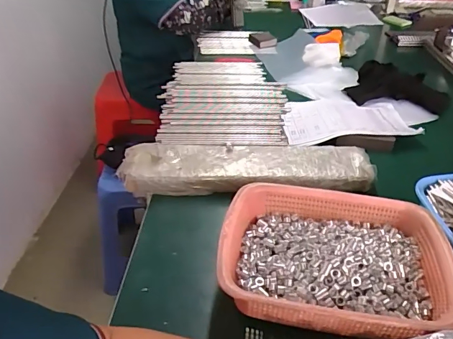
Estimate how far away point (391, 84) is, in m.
1.035
